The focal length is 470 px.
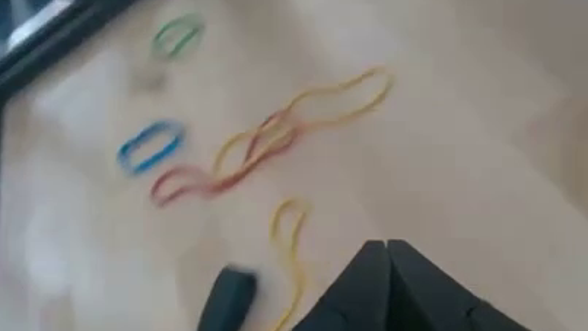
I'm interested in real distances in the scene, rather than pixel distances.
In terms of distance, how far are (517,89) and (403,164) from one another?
0.085 m

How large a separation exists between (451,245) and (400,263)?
6.74 inches

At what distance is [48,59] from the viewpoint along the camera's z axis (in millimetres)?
658

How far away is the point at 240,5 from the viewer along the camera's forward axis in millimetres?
511

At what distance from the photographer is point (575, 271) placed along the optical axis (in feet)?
0.709

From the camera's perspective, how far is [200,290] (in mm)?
323

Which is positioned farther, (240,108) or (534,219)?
(240,108)

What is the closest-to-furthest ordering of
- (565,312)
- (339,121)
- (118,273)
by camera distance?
(565,312)
(339,121)
(118,273)

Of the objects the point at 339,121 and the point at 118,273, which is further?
the point at 118,273

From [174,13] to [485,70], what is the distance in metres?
0.388

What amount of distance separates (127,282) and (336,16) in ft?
0.910

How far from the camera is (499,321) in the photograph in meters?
0.070

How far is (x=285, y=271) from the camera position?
299 millimetres

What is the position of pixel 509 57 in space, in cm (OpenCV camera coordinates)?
(14.3, -7.2, 30.6)

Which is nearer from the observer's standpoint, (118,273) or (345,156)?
(345,156)

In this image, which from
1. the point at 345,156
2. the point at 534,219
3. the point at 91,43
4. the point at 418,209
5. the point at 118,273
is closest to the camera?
the point at 534,219

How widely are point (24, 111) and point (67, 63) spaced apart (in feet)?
0.265

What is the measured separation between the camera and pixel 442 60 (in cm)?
33.3

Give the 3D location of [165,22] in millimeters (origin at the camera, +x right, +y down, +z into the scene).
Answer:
(-146, -163, 570)

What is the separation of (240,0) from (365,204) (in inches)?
12.31

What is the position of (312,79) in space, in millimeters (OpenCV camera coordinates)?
(16, -69, 389)

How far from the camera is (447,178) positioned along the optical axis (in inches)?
11.01

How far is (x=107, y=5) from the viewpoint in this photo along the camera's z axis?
25.20 inches
